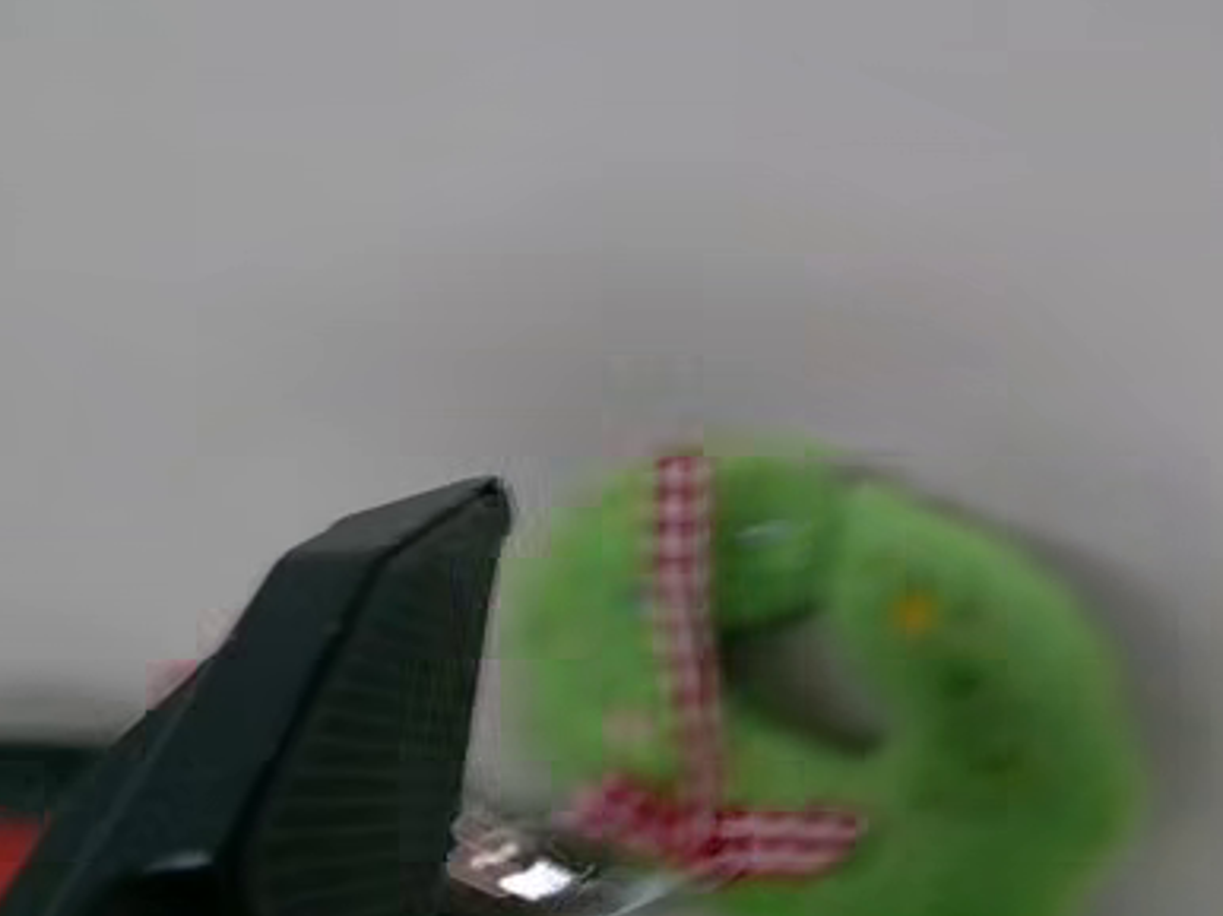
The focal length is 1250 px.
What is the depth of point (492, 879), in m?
0.153
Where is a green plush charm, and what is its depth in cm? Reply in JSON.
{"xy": [955, 841], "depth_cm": 14.5}
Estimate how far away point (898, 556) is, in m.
0.160
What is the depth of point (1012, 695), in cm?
14.9
